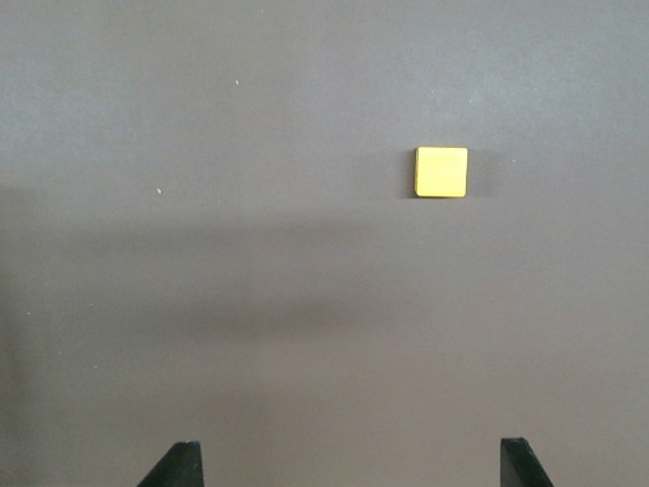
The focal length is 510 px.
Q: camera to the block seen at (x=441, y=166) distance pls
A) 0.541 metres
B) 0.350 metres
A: A) 0.541 metres
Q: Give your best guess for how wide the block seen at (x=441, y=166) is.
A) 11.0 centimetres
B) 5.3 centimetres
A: B) 5.3 centimetres
